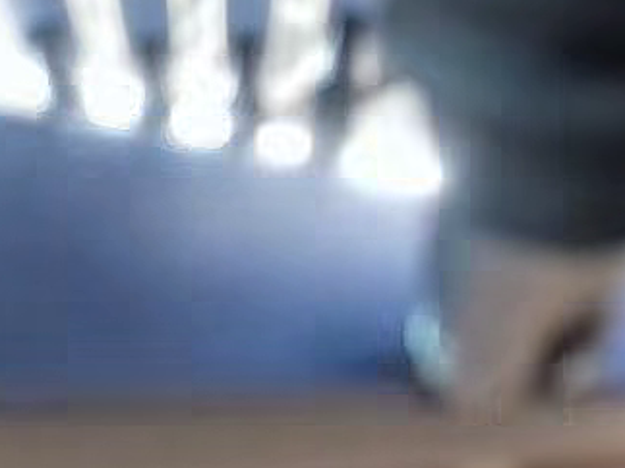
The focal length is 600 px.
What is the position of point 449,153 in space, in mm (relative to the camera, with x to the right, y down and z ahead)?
(17, -10, 86)

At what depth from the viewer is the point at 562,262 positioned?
9.2 centimetres

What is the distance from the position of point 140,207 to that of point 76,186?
0.014m

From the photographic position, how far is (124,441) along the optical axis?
107 millimetres

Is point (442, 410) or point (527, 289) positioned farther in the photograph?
point (442, 410)

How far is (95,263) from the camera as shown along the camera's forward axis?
112mm

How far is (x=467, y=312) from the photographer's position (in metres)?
0.105

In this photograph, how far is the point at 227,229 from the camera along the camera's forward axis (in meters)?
0.132

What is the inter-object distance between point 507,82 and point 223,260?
0.070 metres

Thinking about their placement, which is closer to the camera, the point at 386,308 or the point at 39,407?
the point at 39,407

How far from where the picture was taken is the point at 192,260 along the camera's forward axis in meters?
0.125

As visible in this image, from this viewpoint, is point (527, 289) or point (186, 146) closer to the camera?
point (527, 289)

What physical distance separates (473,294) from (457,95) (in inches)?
1.40

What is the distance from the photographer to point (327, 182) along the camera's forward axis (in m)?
0.154

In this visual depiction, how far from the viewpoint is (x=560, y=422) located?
17.0 cm

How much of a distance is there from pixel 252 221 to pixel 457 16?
7.2 centimetres

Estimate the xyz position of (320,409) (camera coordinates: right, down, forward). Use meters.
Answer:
(0.002, 0.039, 0.133)

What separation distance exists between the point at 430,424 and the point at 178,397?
0.064m

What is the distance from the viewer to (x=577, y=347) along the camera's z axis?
115 millimetres

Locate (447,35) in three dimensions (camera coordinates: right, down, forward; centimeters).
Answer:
(1.5, -2.2, 7.6)

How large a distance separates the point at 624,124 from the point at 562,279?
0.028 metres
